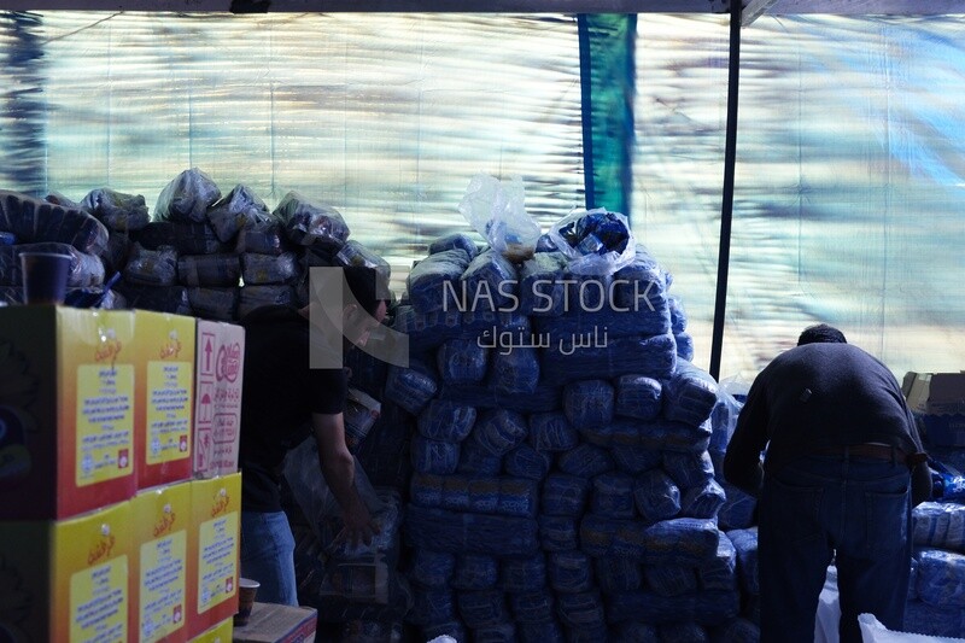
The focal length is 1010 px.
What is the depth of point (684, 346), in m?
4.81
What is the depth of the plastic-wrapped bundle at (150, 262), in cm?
461.7
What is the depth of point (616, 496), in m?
4.34
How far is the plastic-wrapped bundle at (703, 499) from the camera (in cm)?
430.5
